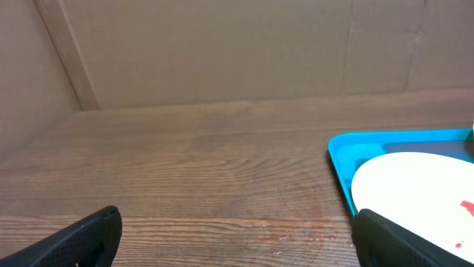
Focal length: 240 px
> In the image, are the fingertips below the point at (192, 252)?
Nope
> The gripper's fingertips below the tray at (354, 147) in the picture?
Yep
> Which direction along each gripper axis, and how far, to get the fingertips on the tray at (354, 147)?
Right 0.192 m, then down 0.122 m, then forward 0.275 m
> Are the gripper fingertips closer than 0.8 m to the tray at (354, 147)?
Yep
